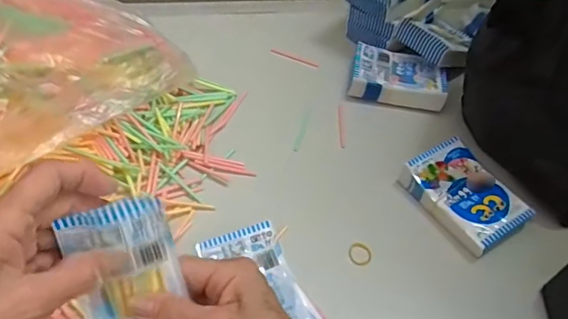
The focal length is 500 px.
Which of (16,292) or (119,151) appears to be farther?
(119,151)

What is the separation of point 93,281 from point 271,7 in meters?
0.504

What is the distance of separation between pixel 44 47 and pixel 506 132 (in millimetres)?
453

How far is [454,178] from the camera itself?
47.7 centimetres

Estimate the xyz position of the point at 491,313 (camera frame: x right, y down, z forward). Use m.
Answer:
(0.170, 0.126, 0.410)

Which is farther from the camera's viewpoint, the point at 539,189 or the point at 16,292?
the point at 539,189

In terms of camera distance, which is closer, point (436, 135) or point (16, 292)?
point (16, 292)

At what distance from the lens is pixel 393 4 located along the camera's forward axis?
0.562 m

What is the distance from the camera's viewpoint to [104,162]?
1.554 feet

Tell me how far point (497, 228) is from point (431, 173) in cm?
7.7

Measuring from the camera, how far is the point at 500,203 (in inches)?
18.02

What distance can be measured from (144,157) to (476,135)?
34.3 cm

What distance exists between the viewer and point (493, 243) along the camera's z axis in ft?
1.434

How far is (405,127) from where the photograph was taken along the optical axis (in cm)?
54.8

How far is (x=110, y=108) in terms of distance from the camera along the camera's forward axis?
0.460 meters

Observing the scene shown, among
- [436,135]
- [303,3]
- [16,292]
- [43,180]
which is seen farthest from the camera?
[303,3]

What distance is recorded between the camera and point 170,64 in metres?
0.514

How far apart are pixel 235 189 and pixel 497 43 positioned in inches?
10.72

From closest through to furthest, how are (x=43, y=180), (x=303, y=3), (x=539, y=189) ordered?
(x=43, y=180) < (x=539, y=189) < (x=303, y=3)

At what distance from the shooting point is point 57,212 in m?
0.288

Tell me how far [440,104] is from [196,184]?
278mm

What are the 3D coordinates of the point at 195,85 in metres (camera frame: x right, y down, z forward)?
(-0.100, -0.084, 0.567)

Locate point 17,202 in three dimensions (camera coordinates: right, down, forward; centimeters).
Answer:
(-13.5, 2.2, 25.3)
